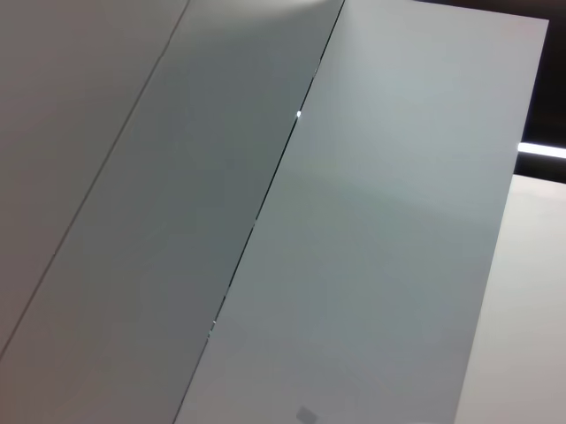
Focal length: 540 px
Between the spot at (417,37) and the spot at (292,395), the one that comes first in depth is the spot at (292,395).
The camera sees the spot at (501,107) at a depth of 36.8 inches.
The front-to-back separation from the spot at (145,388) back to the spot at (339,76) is 11.3 inches.
